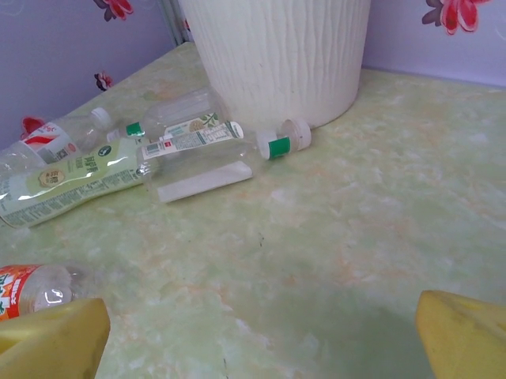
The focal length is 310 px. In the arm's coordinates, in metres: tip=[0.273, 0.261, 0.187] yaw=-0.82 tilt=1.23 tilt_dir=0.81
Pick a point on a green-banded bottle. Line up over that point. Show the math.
Green-banded bottle: pixel (209, 154)
Spot straight below the gripper: below the image
Offset right in the image ≈ -0.073 m
Offset up in the image ≈ 0.235 m
Image right, in the arm's axes = (cos(yaw), sin(yaw)) = (cos(-0.82), sin(-0.82)) = (0.682, -0.731)
Image up, in the arm's axes = (-sin(yaw), cos(yaw)) = (0.731, 0.682)
Move = offset right × image right + offset up × image up = -0.073 × (0.682, -0.731) + 0.235 × (0.731, 0.682) = (0.122, 0.214) m
Goal = tip + move = (0.273, 0.261) + (0.122, 0.214) = (0.395, 0.475) m
Length of the move = √(0.122² + 0.214²) = 0.246 m
Lined up to begin with (within 0.02 m)? 0.246 ≥ 0.02, so no
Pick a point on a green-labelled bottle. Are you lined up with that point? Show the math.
Green-labelled bottle: pixel (79, 178)
Spot straight below the gripper: below the image
Offset right in the image ≈ -0.230 m
Offset up in the image ≈ 0.227 m
Image right, in the arm's axes = (cos(yaw), sin(yaw)) = (cos(-0.82), sin(-0.82)) = (0.682, -0.731)
Image up, in the arm's axes = (-sin(yaw), cos(yaw)) = (0.731, 0.682)
Move = offset right × image right + offset up × image up = -0.230 × (0.682, -0.731) + 0.227 × (0.731, 0.682) = (0.009, 0.323) m
Goal = tip + move = (0.273, 0.261) + (0.009, 0.323) = (0.282, 0.584) m
Length of the move = √(0.009² + 0.323²) = 0.323 m
Lined up (within 0.02 m)? 0.323 ≥ 0.02, so no
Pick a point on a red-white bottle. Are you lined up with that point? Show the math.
Red-white bottle: pixel (47, 140)
Spot straight below the gripper: below the image
Offset right in the image ≈ -0.306 m
Offset up in the image ≈ 0.307 m
Image right, in the arm's axes = (cos(yaw), sin(yaw)) = (cos(-0.82), sin(-0.82)) = (0.682, -0.731)
Image up, in the arm's axes = (-sin(yaw), cos(yaw)) = (0.731, 0.682)
Move = offset right × image right + offset up × image up = -0.306 × (0.682, -0.731) + 0.307 × (0.731, 0.682) = (0.016, 0.433) m
Goal = tip + move = (0.273, 0.261) + (0.016, 0.433) = (0.289, 0.694) m
Length of the move = √(0.016² + 0.433²) = 0.433 m
Lined up (within 0.02 m)? 0.433 ≥ 0.02, so no
